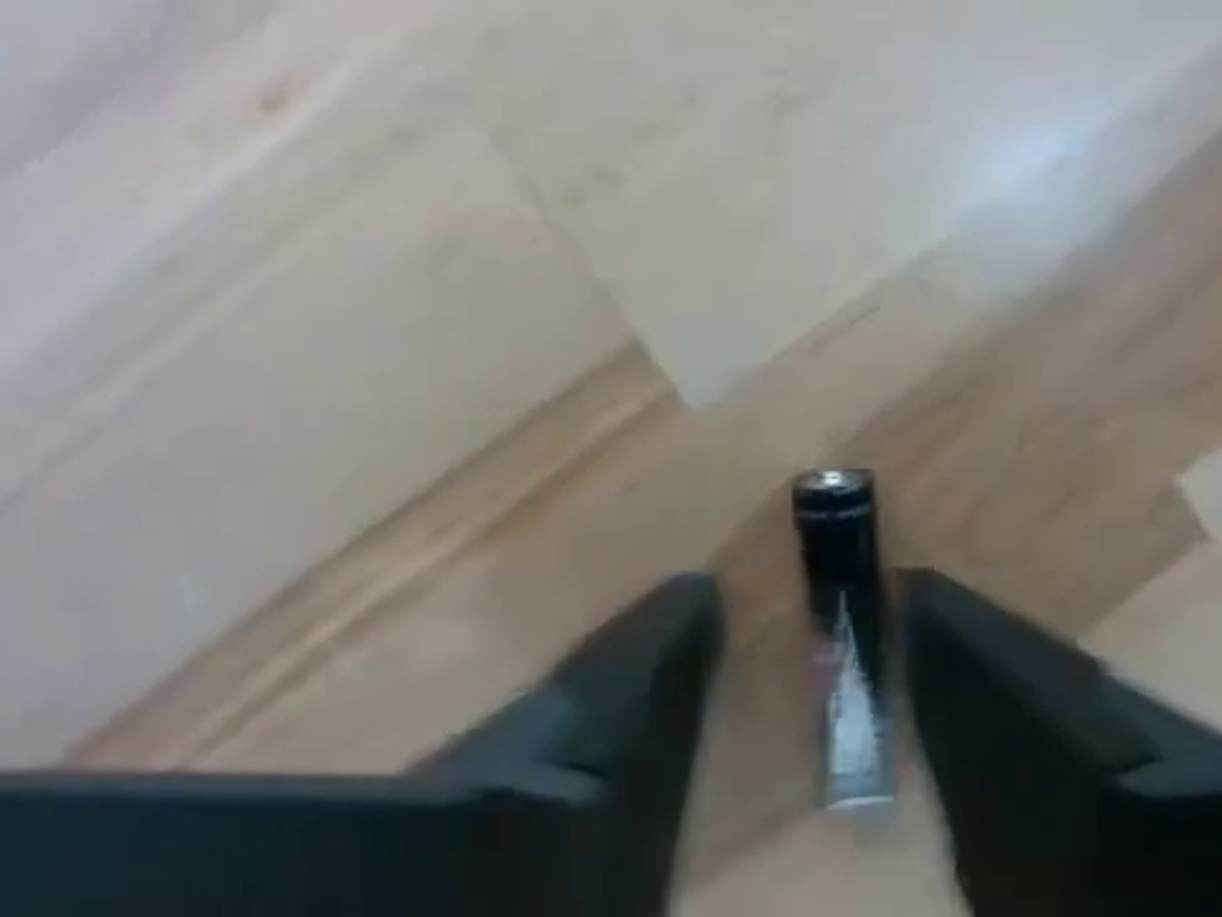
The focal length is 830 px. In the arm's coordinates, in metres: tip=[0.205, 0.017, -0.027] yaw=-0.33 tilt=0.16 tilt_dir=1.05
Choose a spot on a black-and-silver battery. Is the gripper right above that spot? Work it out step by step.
Black-and-silver battery: at (838, 612)
Going straight down, the gripper lands at: (812, 609)
Offset right in the picture ≈ 0.002 m
Offset up in the picture ≈ 0.005 m
Picture right, in the arm's axes = (cos(yaw), sin(yaw)) = (cos(-0.33), sin(-0.33)) = (0.946, -0.324)
Picture up, in the arm's axes = (-sin(yaw), cos(yaw)) = (0.324, 0.946)
Move = offset right × picture right + offset up × picture up = 0.002 × (0.946, -0.324) + 0.005 × (0.324, 0.946) = (0.004, 0.004) m
New position = tip + move = (0.205, 0.017) + (0.004, 0.004) = (0.209, 0.021) m
Distance to move = √(0.004² + 0.004²) = 0.006 m
Lined up (within 0.02 m)? 0.006 < 0.02, so yes
